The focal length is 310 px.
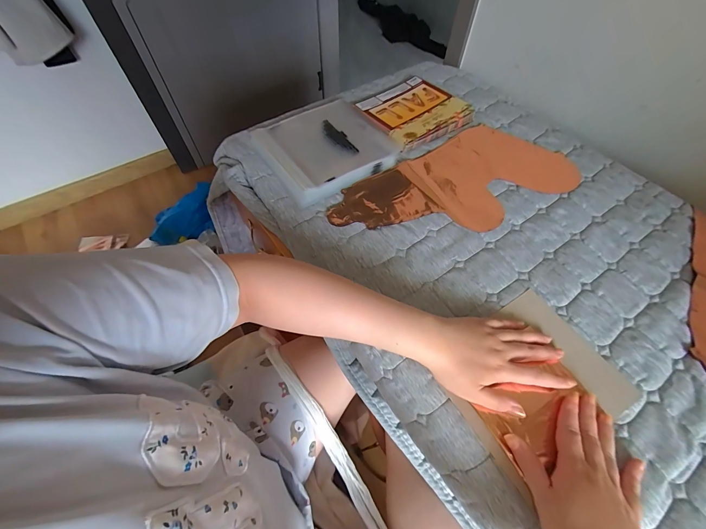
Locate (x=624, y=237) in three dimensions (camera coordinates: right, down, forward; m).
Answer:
(0.431, -0.043, 0.488)

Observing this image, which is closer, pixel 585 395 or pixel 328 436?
pixel 585 395

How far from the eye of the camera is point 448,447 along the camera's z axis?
0.348 meters

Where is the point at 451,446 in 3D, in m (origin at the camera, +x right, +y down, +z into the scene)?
(0.111, 0.205, 0.345)

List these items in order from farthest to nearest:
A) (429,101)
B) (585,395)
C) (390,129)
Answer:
(429,101), (390,129), (585,395)

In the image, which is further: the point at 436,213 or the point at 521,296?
the point at 436,213

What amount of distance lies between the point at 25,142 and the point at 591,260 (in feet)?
5.958

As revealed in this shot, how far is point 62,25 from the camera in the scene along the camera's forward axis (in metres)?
0.877

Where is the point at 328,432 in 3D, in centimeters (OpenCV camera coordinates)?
(-4.4, 30.1, 55.1)

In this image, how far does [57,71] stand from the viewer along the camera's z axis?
3.505 ft

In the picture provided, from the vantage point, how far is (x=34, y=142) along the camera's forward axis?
1185 millimetres

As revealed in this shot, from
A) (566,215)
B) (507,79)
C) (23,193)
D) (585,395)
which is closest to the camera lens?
(585,395)

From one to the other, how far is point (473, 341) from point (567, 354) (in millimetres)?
140

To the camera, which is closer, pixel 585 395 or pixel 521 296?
pixel 585 395

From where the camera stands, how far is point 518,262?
1.524ft

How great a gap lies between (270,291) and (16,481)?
21.7cm

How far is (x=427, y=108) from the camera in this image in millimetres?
658

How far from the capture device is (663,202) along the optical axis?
526mm

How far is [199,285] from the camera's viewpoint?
0.971ft

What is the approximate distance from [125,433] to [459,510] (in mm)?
481

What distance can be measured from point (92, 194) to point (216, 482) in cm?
165.5

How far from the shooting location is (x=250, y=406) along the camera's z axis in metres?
0.523

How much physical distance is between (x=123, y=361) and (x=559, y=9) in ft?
4.220
